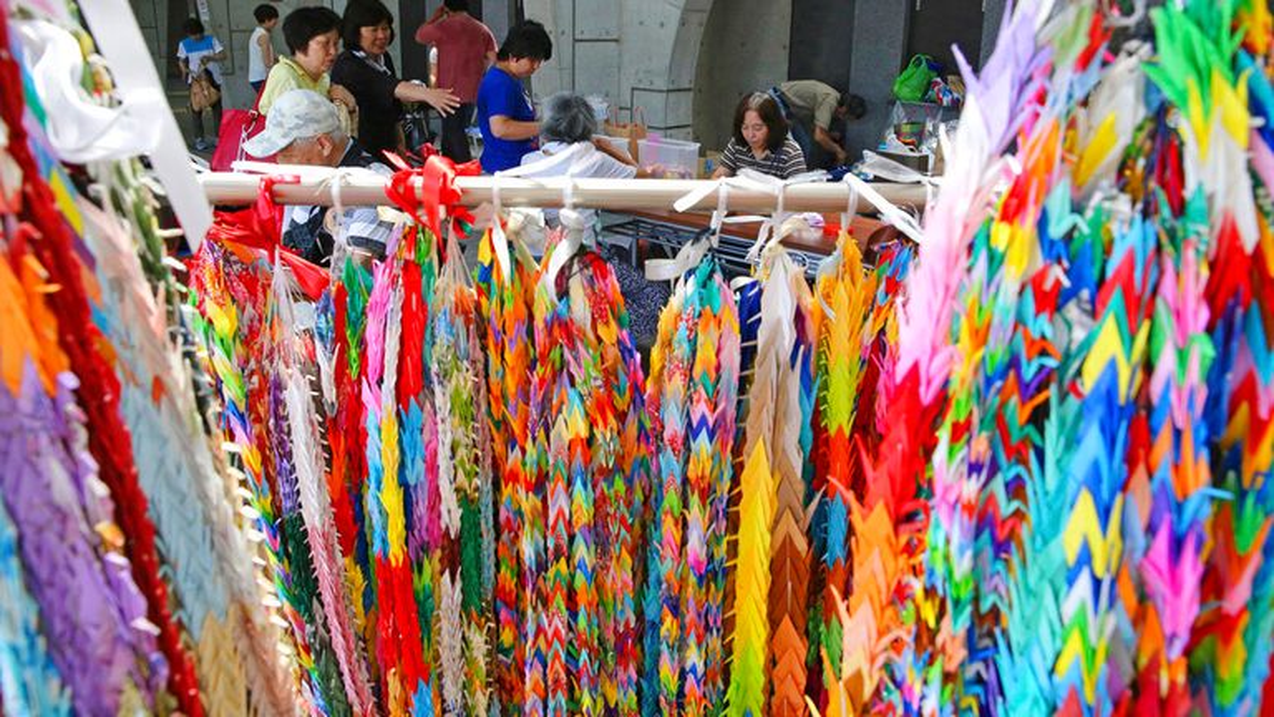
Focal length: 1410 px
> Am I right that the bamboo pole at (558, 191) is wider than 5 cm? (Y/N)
N.
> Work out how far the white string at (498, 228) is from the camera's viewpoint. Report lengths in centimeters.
Approx. 194 cm.
